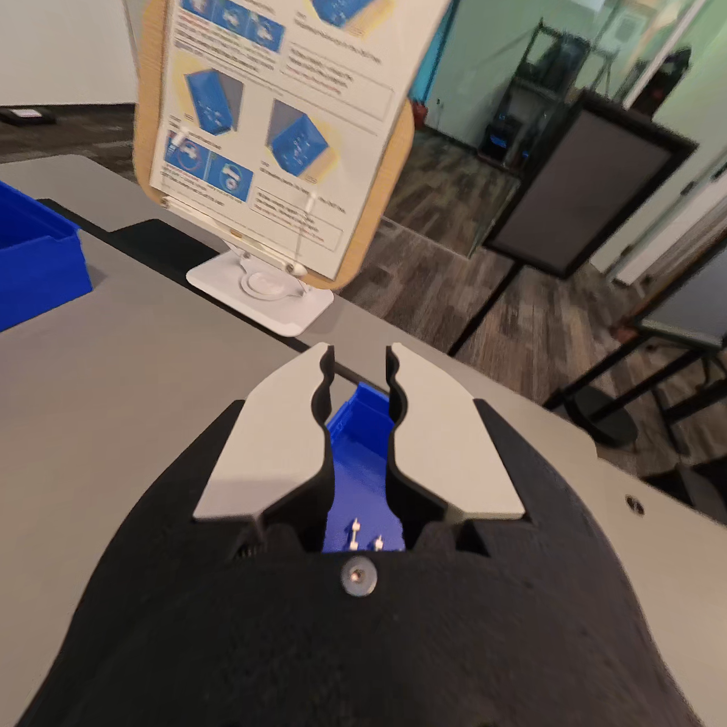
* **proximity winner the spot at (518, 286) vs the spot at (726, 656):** the spot at (726, 656)
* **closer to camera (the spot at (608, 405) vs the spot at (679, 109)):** the spot at (608, 405)
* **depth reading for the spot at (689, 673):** 1.3 feet
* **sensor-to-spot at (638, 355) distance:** 7.9 feet
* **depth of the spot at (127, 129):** 8.0 feet
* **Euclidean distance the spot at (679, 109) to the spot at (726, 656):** 14.2 feet
